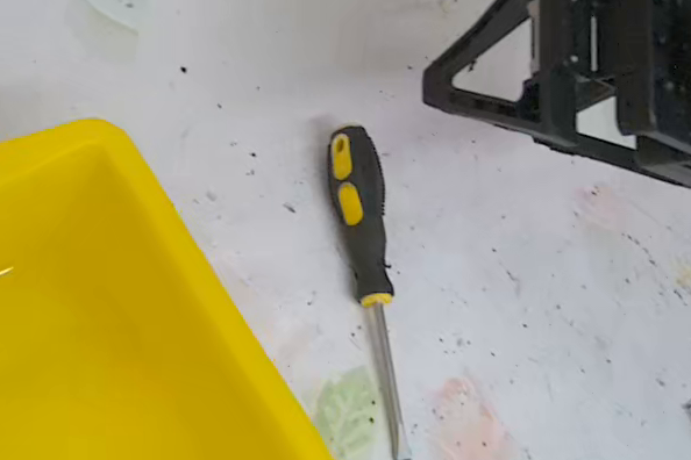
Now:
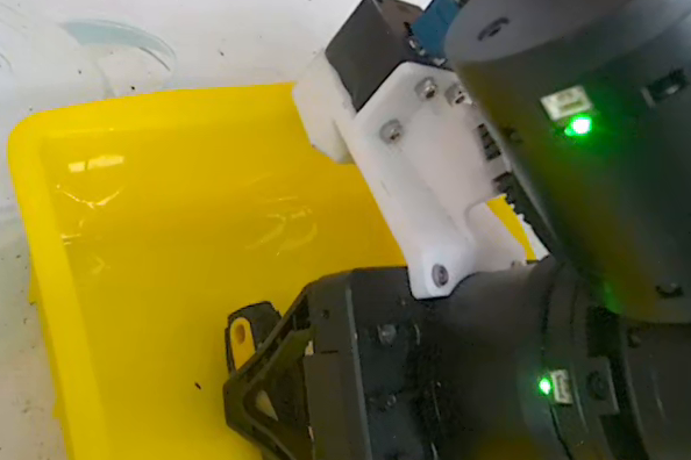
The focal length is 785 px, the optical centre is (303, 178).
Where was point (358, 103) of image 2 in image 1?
moved
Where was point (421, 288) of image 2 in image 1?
moved
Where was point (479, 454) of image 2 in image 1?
moved
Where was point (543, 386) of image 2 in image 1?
moved
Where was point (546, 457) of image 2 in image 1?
moved
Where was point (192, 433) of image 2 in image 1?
out of view
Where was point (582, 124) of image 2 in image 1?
moved
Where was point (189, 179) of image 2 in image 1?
out of view
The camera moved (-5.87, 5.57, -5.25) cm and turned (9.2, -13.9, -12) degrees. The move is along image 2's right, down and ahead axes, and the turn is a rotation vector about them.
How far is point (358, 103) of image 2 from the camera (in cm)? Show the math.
Match in image 1: it moved, so can't triangulate
Estimated depth ~ 22.9 cm
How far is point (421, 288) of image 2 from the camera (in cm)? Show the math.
Match in image 1: it moved, so can't triangulate
Estimated depth ~ 20.6 cm
